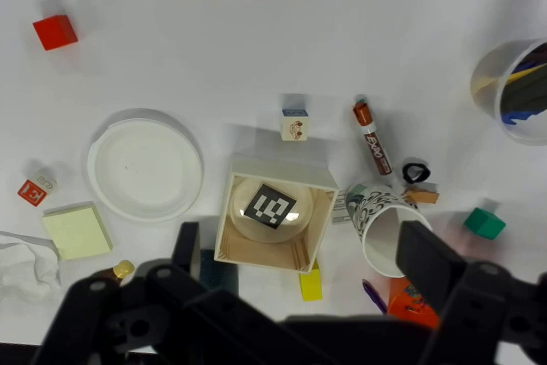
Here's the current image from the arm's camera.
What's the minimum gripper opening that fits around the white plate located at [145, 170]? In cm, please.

Roughly 15.4 cm.

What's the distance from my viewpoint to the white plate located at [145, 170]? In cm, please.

The depth is 50.5 cm.

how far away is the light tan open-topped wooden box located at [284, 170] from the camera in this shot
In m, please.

The depth is 0.470 m.

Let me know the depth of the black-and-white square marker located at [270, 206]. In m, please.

The camera is 0.524 m from the black-and-white square marker located at [270, 206].

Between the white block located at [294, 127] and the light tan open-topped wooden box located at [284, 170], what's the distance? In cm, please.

It's about 5.6 cm.

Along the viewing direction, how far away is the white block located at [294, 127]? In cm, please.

Maybe 44.6 cm.

